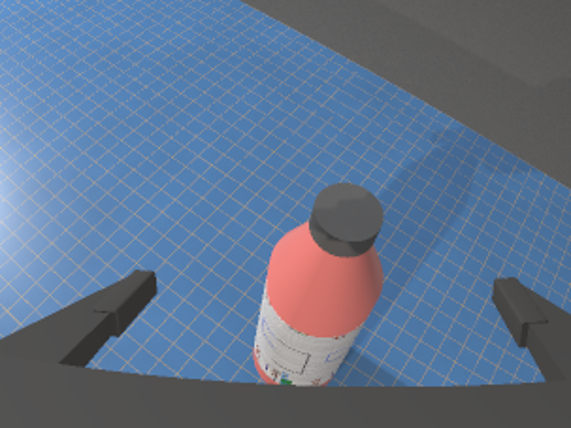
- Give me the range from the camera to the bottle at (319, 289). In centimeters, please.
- About 25.5 cm.
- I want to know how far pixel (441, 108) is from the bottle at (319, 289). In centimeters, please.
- Best guess: 129.4 cm.
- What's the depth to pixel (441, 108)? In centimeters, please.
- Approximately 144.7 cm.
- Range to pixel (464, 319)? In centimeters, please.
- 40.6 cm, roughly.
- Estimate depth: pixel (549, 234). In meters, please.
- Depth: 0.462 m.
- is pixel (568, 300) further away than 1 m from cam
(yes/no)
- No.
